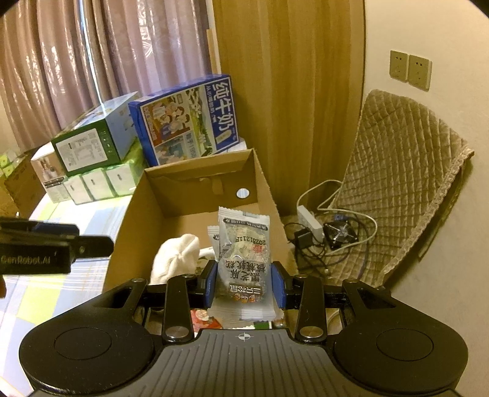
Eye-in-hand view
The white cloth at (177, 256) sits 286 mm from the camera.
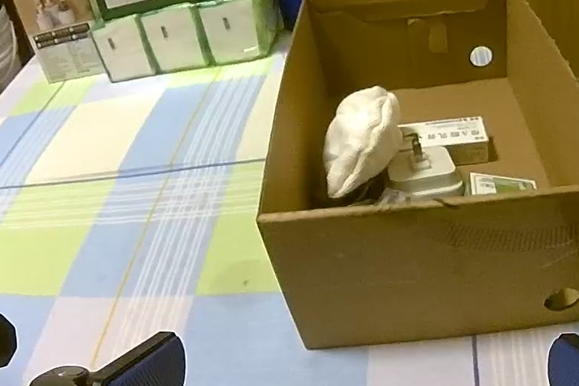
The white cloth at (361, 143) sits 416 mm from the camera.
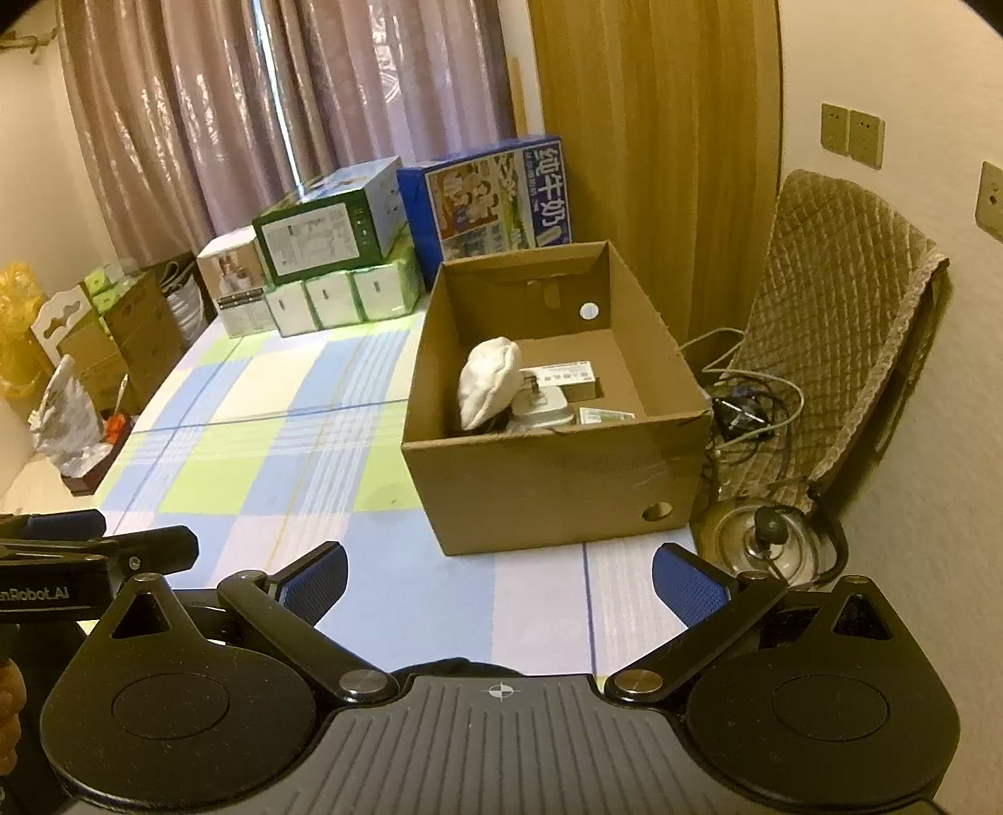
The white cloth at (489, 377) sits 421 mm from the camera.
